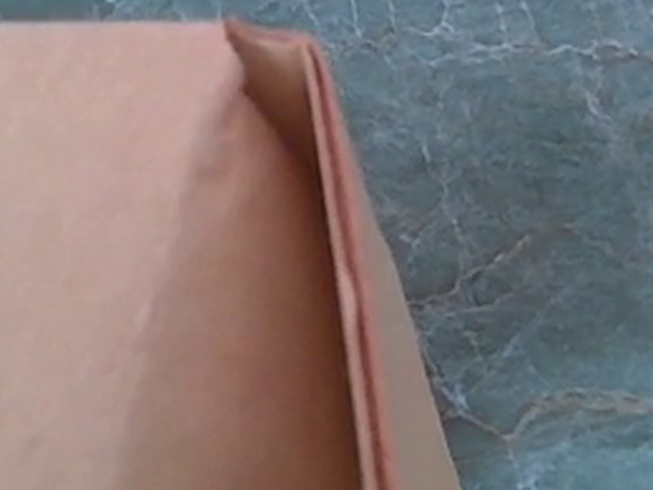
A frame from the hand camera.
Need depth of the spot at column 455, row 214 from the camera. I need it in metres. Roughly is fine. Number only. 0.15
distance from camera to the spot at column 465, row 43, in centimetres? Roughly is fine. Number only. 15
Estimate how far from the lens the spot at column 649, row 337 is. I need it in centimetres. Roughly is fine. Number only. 15
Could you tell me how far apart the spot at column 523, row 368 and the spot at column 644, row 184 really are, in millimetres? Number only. 34
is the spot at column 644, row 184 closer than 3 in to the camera no
